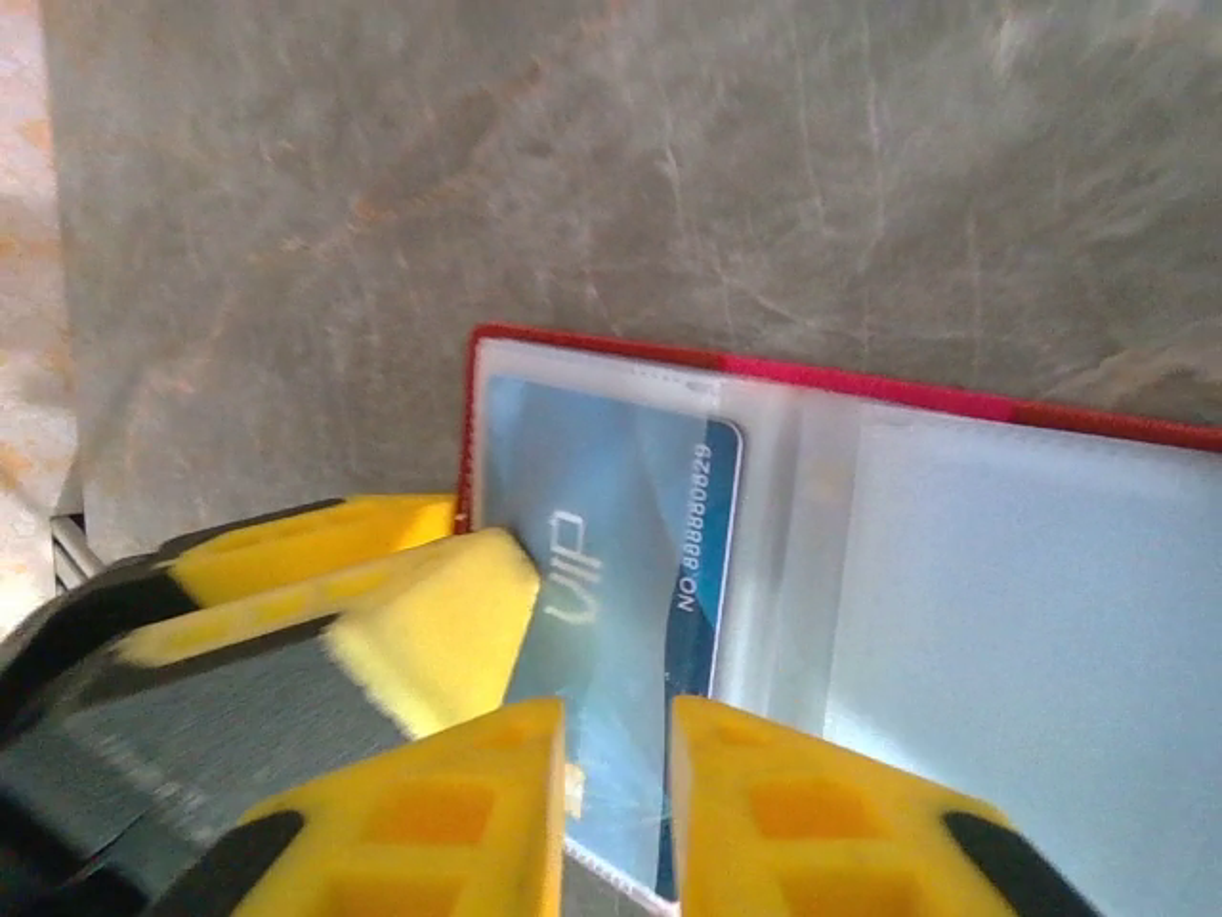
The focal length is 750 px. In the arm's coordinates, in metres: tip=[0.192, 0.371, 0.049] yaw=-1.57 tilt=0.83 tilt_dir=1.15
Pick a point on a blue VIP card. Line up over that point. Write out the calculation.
Blue VIP card: pixel (611, 556)
Where the gripper would land: (749, 667)
Offset right in the picture ≈ -0.026 m
Offset up in the picture ≈ 0.013 m
Picture right, in the arm's axes = (cos(yaw), sin(yaw)) = (cos(-1.57), sin(-1.57)) = (0.001, -1.000)
Picture up, in the arm's axes = (-sin(yaw), cos(yaw)) = (1.000, 0.001)
Move = offset right * picture right + offset up * picture up = -0.026 * (0.001, -1.000) + 0.013 * (1.000, 0.001) = (0.013, 0.026) m
Target = tip + move = (0.192, 0.371) + (0.013, 0.026) = (0.205, 0.397) m
Distance to move = sqrt(0.013^2 + 0.026^2) = 0.029 m
Already lined up (within 0.02 m)? 0.029 >= 0.02, so no
